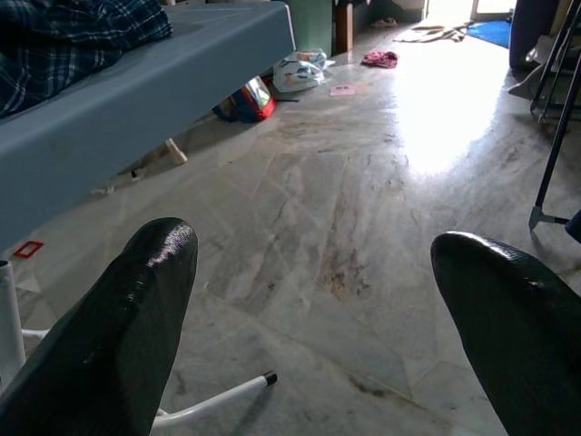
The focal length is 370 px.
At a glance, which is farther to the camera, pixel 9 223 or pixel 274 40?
pixel 274 40

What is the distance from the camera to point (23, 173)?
186 mm

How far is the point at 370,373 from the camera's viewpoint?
0.803 m

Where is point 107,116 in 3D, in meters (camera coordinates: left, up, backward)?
(0.112, 0.059, -0.218)

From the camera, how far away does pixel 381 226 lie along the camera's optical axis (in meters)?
1.139

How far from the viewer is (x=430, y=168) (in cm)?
134.0

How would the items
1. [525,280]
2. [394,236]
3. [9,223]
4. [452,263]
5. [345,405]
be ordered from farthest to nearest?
1. [394,236]
2. [345,405]
3. [9,223]
4. [452,263]
5. [525,280]

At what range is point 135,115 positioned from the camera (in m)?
0.233

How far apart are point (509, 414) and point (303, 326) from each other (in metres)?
0.864

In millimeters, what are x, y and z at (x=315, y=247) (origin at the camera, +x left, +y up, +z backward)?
(-61, -95, -1100)

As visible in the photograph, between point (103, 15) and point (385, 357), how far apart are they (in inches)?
31.77

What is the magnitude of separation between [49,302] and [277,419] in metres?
0.766

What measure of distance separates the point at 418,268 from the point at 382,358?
286 mm

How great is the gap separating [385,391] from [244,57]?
72.5cm

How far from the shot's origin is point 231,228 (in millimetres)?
1208

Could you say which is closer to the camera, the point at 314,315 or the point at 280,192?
the point at 314,315

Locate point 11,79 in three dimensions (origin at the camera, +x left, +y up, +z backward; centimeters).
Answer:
(15.7, 7.5, -20.2)

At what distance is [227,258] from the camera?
3.640ft

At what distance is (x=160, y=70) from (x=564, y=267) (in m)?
1.084

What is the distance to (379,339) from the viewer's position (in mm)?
859

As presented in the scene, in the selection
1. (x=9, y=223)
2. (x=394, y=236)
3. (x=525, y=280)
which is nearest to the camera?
(x=525, y=280)

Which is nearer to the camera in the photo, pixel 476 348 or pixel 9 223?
pixel 476 348

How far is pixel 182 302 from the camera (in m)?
0.091
